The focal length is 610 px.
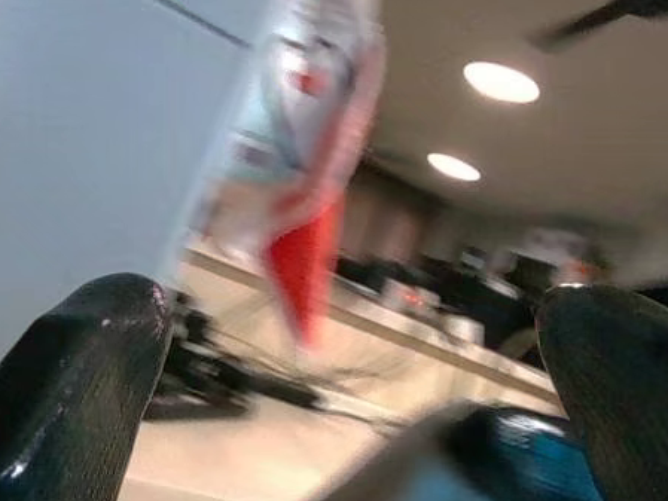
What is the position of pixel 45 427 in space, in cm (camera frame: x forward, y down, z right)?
(6.0, 1.8, -2.9)

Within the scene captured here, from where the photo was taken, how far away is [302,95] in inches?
16.58

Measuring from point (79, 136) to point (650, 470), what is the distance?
0.279m

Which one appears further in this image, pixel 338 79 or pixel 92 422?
pixel 338 79

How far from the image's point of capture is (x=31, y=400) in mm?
62

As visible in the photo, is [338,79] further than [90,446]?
Yes

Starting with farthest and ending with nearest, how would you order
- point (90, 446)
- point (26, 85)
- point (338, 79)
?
point (338, 79)
point (26, 85)
point (90, 446)

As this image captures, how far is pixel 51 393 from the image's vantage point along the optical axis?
63 mm

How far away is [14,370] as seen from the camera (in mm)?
67

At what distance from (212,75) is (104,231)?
99 millimetres

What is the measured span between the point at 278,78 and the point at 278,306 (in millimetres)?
181

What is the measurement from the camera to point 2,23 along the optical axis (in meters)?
0.264

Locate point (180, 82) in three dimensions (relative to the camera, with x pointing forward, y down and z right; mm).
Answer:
(309, -87, -79)

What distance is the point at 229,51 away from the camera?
1.046 feet

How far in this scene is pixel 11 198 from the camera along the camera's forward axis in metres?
0.276

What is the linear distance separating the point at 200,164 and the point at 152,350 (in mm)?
245

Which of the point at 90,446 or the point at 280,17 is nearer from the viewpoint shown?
the point at 90,446

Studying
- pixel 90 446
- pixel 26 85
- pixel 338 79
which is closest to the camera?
pixel 90 446

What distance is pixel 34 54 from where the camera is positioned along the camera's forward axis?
27.3 centimetres

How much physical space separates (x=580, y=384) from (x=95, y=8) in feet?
0.919

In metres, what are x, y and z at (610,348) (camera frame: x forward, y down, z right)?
(0.084, 0.013, 0.037)

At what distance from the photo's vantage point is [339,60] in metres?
0.421

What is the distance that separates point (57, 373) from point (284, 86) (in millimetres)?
368
